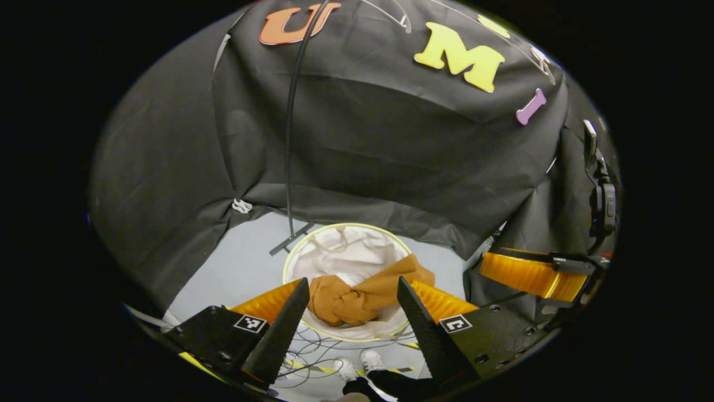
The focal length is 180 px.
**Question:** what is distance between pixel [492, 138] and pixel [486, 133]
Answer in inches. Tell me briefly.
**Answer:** Somewhere around 1.8 in.

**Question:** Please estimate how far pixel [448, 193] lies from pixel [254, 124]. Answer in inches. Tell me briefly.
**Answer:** Roughly 38.9 in.

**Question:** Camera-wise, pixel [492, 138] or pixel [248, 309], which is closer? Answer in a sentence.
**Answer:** Pixel [248, 309] is in front.

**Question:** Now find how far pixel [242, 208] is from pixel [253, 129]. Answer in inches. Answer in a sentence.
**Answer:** I get 20.5 in.

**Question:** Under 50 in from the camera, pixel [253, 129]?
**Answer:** Yep

